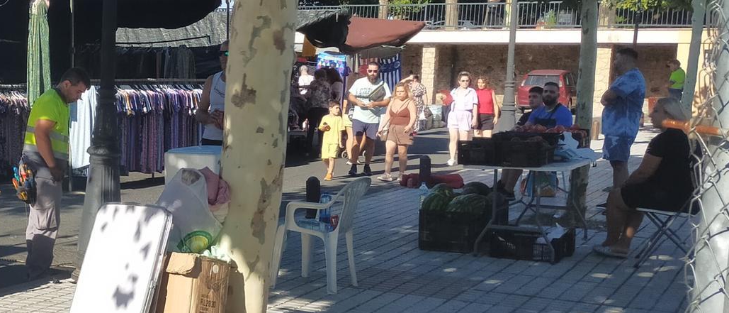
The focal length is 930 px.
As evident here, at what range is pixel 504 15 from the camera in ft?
132

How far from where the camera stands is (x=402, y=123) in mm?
14499

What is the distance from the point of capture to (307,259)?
7.81 meters

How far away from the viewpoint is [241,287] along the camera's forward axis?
16.3 ft

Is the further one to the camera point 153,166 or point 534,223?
point 153,166

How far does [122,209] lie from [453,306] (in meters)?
2.97

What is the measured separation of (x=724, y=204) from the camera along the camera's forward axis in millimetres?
2037

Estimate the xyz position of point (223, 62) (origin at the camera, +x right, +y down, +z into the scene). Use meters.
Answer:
(-1.56, -1.04, 10.21)

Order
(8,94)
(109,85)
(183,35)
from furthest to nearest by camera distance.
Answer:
(183,35), (8,94), (109,85)

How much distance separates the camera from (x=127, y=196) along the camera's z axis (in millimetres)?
12312

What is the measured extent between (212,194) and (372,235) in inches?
204

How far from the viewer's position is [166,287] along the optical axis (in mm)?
4817

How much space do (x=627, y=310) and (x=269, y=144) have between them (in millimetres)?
3544

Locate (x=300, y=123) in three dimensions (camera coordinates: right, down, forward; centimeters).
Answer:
(-124, -64, 1808)

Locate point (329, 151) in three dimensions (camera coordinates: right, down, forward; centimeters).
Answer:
(-54, -8, 1444)

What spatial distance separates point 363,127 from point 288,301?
8204 mm

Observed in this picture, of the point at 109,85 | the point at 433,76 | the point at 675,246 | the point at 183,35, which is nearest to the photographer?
the point at 109,85

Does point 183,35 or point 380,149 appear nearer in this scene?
point 183,35

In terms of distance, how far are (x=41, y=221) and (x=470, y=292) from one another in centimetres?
346

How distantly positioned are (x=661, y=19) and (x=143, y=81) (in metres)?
28.3

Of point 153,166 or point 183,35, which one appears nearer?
point 153,166

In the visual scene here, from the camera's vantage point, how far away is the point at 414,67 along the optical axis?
136 feet

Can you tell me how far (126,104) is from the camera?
510 inches
